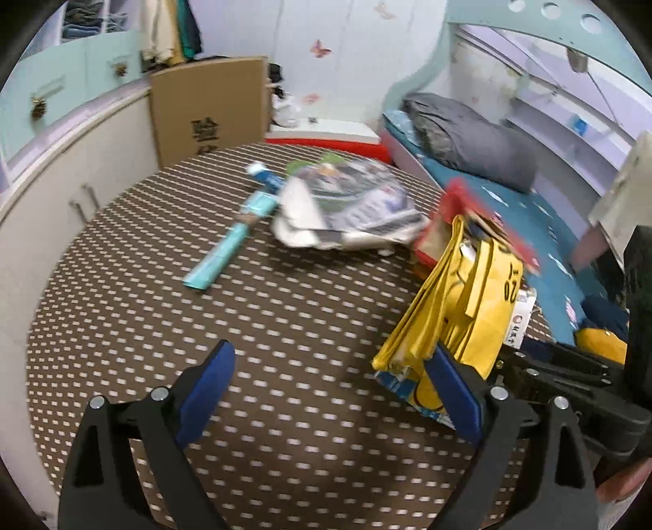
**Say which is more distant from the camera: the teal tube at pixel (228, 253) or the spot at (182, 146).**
The spot at (182, 146)

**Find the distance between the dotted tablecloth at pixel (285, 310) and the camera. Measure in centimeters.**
17.7 centimetres

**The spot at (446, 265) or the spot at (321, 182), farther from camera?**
The spot at (321, 182)

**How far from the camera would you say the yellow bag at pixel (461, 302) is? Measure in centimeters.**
11.0 centimetres

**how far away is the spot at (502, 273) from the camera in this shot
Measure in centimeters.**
10.8 centimetres

